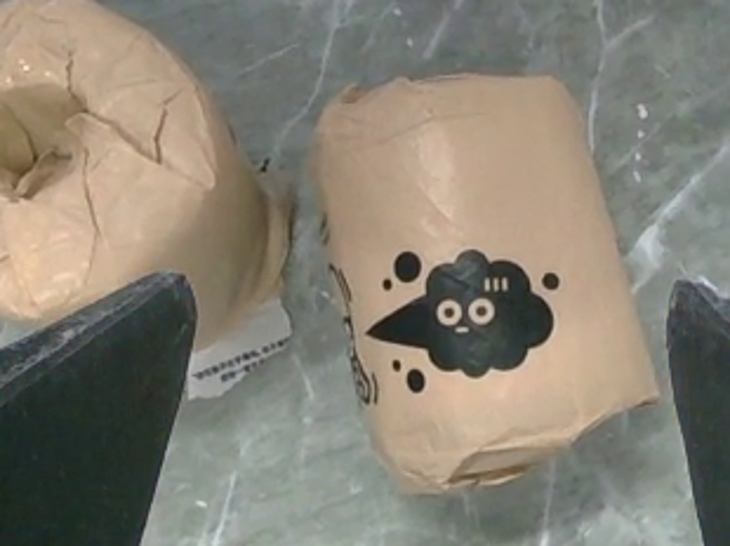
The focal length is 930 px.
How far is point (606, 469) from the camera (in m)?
0.383
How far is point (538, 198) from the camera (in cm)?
30.6
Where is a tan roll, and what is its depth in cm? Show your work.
Location: (474, 248)
Opposite edges: (425, 82), (528, 466)
Span in pixels = √((528 - 425)² + (466 - 82)²) = 398 px
Physical span ≈ 13.0 cm
Distance = focal length × physical span / span in pixels = 930 × 13.0 / 398 = 30.4 cm
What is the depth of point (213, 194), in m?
0.291
